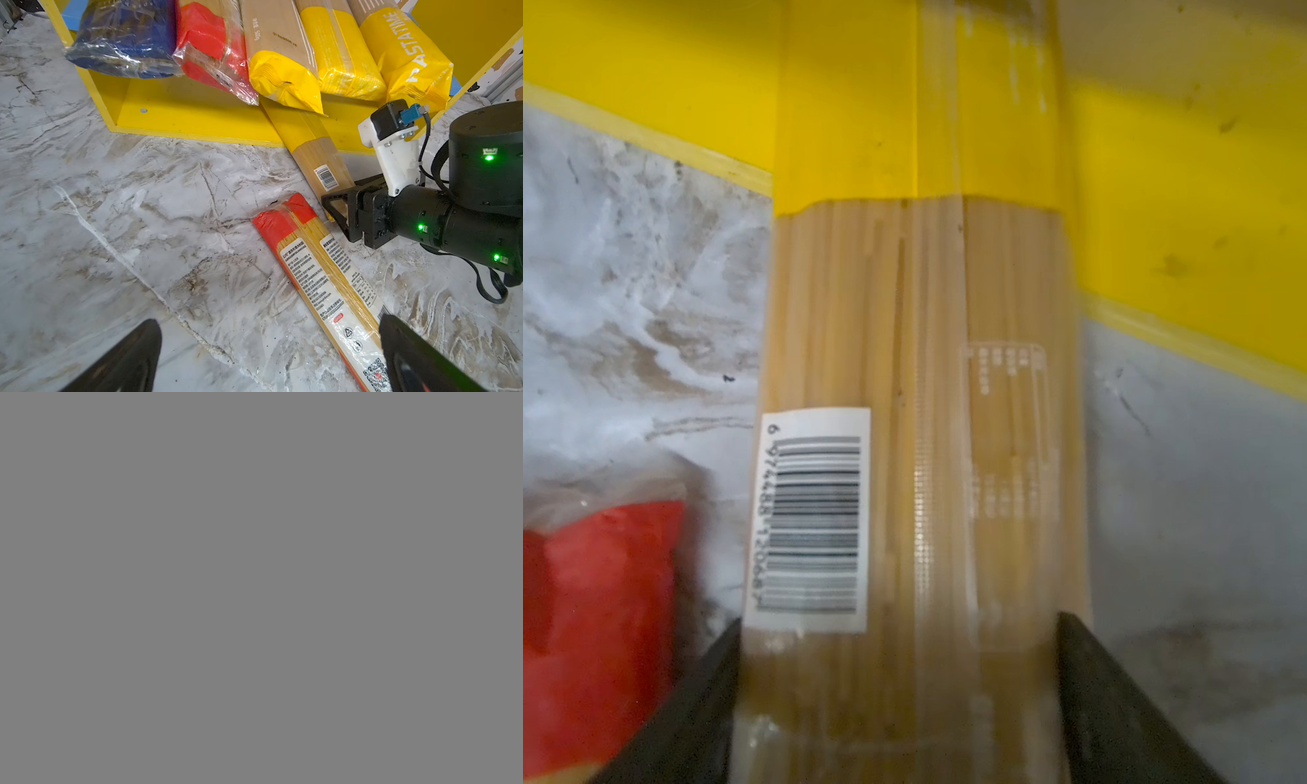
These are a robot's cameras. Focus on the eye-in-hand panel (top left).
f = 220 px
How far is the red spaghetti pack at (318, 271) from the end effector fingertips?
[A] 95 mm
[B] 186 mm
B
